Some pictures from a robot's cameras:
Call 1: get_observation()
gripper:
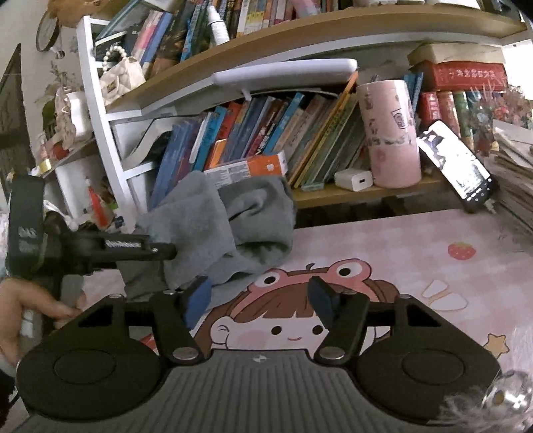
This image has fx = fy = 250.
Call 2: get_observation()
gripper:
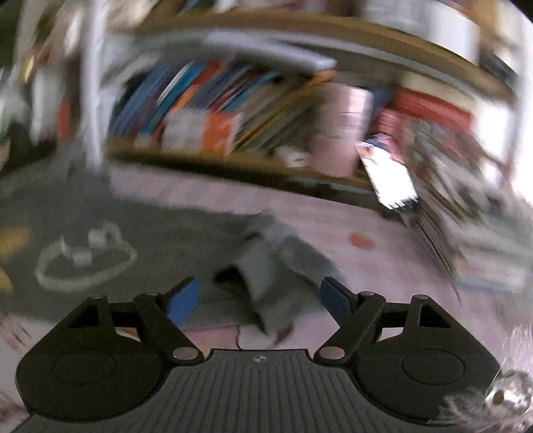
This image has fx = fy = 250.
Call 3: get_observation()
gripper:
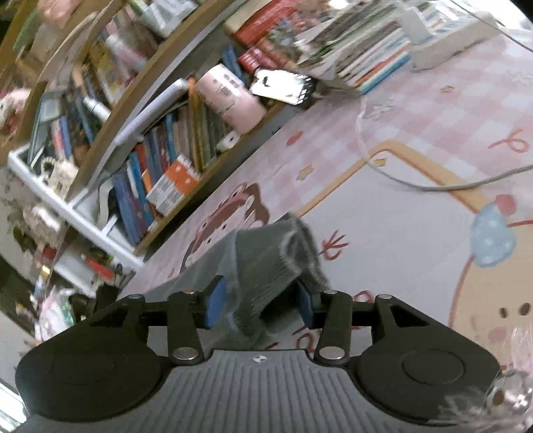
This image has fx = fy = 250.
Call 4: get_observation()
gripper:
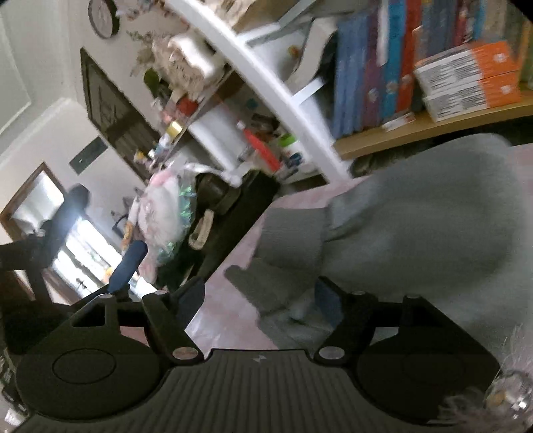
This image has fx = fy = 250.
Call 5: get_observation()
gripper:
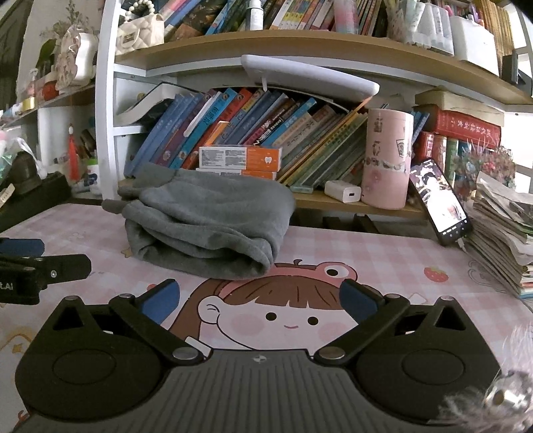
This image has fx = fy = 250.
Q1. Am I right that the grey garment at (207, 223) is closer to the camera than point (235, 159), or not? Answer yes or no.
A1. Yes

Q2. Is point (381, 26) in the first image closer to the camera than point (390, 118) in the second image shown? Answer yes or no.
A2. Yes

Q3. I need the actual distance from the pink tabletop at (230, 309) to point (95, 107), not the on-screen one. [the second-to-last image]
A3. 2359 millimetres

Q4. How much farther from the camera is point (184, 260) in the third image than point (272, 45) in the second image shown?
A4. 122 millimetres

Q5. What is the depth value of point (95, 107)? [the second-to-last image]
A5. 1766 millimetres

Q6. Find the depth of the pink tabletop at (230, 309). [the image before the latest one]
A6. 360 millimetres

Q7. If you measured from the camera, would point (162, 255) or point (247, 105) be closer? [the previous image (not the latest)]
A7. Point (162, 255)

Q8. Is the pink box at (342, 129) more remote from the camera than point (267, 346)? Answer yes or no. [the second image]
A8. Yes

